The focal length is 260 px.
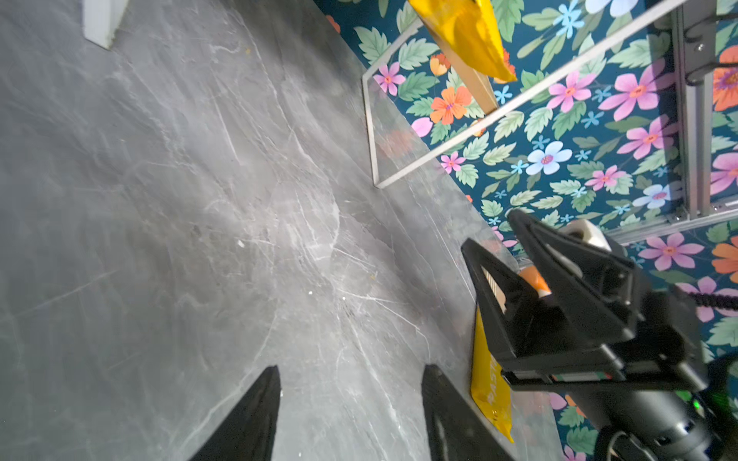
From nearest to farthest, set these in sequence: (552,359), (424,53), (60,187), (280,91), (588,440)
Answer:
(60,187)
(552,359)
(280,91)
(424,53)
(588,440)

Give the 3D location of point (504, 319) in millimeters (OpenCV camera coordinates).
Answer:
(107, 57, 182)

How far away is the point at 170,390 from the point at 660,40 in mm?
744

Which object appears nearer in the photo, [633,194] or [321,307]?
[321,307]

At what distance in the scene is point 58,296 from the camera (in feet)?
0.402

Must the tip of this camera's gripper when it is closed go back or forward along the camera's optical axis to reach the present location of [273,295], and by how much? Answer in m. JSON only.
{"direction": "forward", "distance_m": 0.107}

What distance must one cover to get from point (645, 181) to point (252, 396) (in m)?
0.899

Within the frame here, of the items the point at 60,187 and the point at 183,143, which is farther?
the point at 183,143

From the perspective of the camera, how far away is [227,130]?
0.217m

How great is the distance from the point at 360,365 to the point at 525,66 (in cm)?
54.9

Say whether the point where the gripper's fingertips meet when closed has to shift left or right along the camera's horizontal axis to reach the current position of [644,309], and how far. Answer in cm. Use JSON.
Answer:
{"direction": "right", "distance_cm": 16.0}

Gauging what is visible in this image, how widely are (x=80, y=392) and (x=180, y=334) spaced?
0.043m

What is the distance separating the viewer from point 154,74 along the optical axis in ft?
0.617

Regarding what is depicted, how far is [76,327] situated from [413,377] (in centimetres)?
28.3

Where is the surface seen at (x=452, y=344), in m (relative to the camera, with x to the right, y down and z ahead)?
(0.144, 0.151, 0.376)

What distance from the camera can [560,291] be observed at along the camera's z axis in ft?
0.478

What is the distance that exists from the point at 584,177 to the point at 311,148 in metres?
0.686

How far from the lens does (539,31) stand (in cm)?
42.5

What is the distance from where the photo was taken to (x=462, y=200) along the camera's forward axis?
0.625 meters

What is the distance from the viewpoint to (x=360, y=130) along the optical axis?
0.377 m

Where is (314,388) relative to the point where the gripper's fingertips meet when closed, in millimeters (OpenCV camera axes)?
(-30, 62, 107)

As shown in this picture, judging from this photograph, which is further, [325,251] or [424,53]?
[424,53]

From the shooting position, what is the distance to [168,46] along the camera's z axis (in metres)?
0.204

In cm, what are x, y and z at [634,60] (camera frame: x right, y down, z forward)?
(47.5, -27.3, 43.6)

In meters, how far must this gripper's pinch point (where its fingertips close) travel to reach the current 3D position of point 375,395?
0.175

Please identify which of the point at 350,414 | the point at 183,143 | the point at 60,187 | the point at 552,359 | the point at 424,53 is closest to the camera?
the point at 60,187

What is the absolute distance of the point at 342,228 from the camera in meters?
0.281
